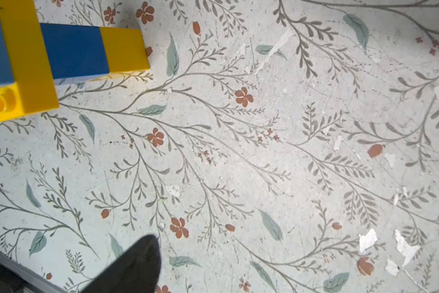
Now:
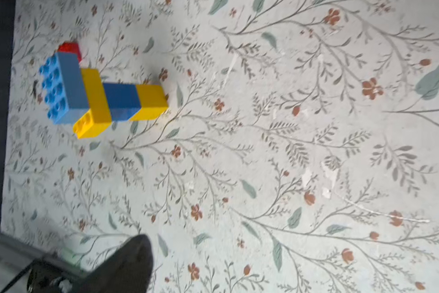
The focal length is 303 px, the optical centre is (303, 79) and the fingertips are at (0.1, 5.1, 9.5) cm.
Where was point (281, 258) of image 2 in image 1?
out of view
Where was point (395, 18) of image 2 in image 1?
out of view
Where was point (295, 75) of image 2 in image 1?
[388, 100]
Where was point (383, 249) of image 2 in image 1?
out of view
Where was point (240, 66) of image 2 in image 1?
[293, 52]
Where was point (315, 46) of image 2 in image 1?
[436, 70]
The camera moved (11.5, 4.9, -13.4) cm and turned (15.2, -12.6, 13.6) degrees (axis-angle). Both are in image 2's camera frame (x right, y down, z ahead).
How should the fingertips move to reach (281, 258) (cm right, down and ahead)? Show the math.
In image 1: out of view, so can't triangulate
Depth ~ 30.6 cm
Right of the camera ~ -2.2 cm
Down from the camera ~ 16.8 cm
Offset = (right, down, depth) - fingertips = (-2.2, 16.8, 30.6) - (0.1, 5.1, 9.5) = (-2.3, 11.7, 21.1) cm
Between the fingers? no
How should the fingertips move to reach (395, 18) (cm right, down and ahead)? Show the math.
In image 1: out of view, so can't triangulate
Depth ~ 26.9 cm
Right of the camera ~ 8.1 cm
Down from the camera ~ -5.1 cm
Offset = (right, down, depth) - fingertips = (8.1, -5.1, 26.9) - (0.1, 5.1, 9.5) = (8.0, -10.2, 17.4) cm
Between the fingers? no
